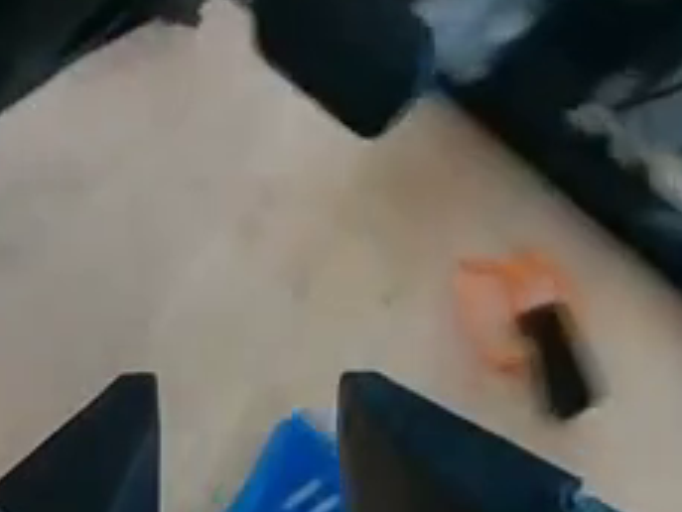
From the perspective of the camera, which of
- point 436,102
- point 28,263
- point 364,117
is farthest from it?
point 436,102

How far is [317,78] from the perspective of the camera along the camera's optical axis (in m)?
0.203

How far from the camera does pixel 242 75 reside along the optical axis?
46.7cm

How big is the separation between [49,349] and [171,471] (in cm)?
5.6

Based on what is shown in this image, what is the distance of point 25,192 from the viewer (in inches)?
13.13

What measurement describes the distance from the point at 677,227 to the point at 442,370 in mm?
252

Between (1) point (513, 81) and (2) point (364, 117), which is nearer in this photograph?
(2) point (364, 117)

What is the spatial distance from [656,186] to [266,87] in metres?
0.290

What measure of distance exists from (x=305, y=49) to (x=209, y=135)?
0.746ft

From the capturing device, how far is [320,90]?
0.668 ft

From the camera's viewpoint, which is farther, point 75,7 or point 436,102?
point 436,102

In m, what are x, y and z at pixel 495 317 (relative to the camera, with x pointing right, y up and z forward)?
(0.071, -0.029, 0.485)

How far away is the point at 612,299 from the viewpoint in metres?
0.570

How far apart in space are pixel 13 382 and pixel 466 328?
235 millimetres

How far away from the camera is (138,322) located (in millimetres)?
332

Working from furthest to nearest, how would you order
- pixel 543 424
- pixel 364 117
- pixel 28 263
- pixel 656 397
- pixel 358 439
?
pixel 656 397 → pixel 543 424 → pixel 28 263 → pixel 364 117 → pixel 358 439

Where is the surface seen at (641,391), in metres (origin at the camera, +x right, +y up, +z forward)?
(0.150, -0.070, 0.530)

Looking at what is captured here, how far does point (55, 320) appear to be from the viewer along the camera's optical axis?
309 millimetres

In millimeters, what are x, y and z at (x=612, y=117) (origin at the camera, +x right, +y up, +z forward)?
(157, 82, 615)

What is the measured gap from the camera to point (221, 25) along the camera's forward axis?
48.2cm

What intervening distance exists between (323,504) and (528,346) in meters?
0.222

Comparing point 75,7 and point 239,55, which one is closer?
point 75,7

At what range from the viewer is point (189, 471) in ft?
1.016
